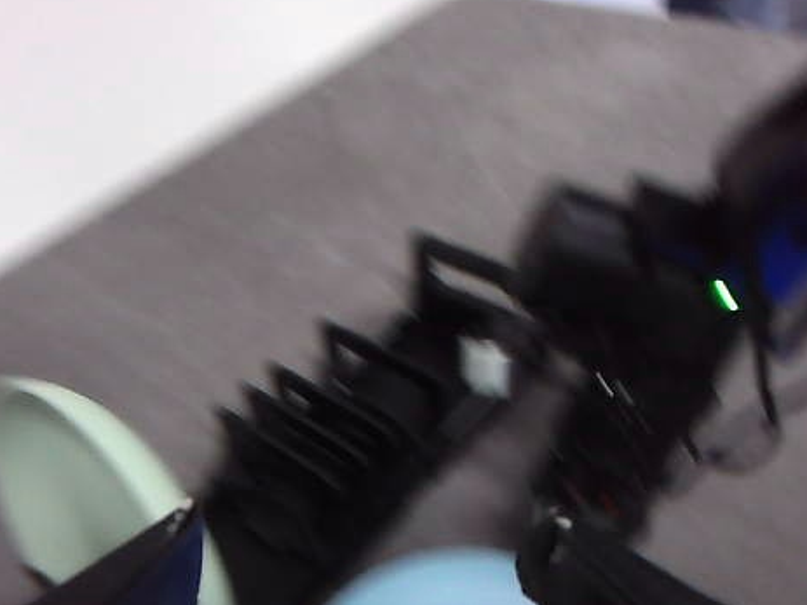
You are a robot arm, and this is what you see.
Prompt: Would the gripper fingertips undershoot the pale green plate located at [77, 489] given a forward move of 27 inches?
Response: no

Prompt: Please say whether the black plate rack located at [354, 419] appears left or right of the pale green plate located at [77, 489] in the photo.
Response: right

